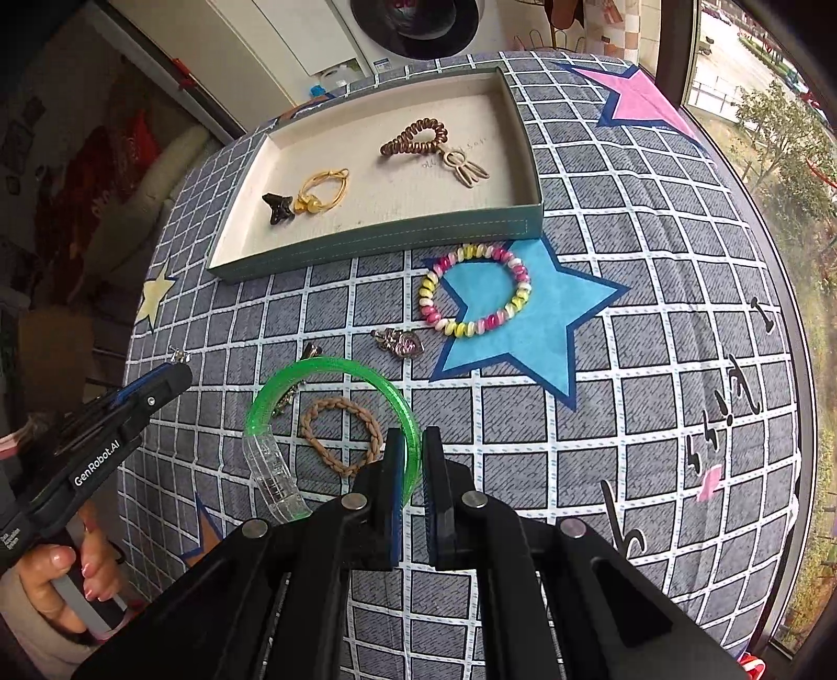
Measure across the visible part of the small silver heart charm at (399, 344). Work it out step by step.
Physical span ~ 3.1 cm
Opposite edges: (375, 341), (423, 347)
Span in pixels = sqrt((423 - 375)**2 + (347 - 341)**2) = 48 px
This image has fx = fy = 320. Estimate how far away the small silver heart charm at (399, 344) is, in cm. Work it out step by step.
Distance = focal length * physical span / span in pixels = 320 * 3.1 / 48 = 20.7 cm
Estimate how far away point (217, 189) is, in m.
0.371
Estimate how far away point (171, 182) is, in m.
0.801
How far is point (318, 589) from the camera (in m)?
0.045
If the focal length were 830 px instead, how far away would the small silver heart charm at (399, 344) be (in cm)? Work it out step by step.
Distance = focal length * physical span / span in pixels = 830 * 3.1 / 48 = 53.6 cm
